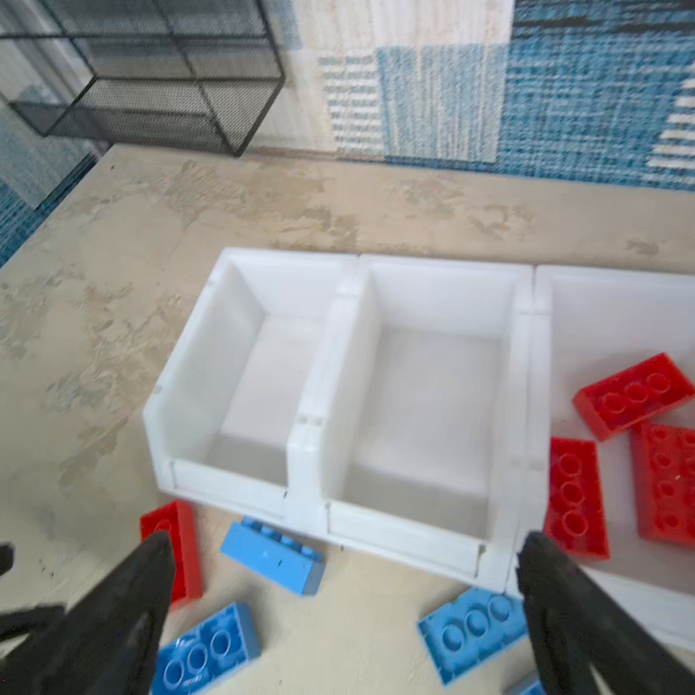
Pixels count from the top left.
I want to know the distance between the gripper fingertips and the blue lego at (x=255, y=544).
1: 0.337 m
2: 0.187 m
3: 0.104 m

2

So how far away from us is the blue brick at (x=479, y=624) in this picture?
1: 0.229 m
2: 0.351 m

1

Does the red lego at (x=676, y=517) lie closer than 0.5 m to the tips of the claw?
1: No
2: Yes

2

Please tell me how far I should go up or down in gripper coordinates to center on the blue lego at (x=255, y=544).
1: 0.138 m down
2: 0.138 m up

1

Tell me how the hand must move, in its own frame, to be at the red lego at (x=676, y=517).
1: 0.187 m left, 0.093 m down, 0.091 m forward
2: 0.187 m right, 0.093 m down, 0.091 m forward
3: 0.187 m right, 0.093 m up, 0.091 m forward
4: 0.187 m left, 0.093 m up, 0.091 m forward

2

